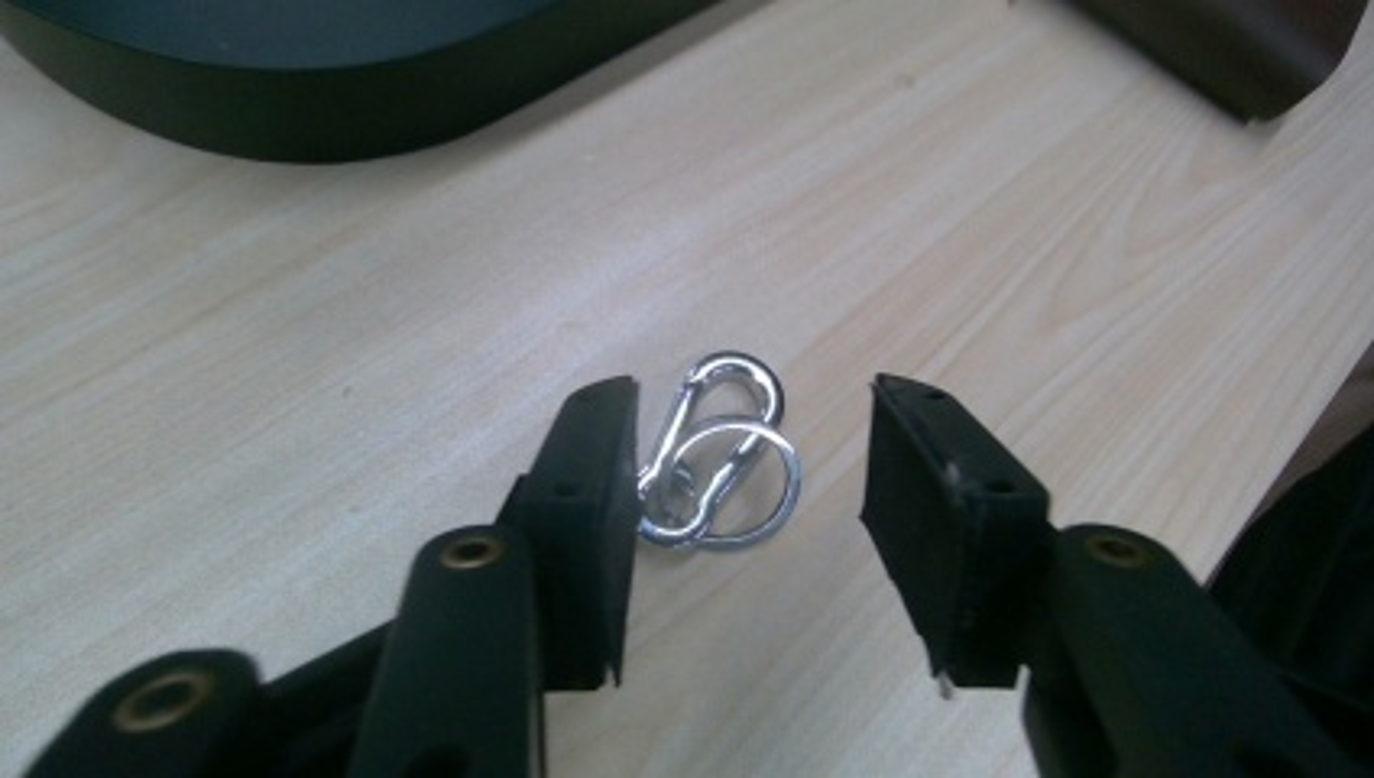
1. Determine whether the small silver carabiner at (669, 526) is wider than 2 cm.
Yes.
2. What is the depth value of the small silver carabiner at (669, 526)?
14.8 cm.
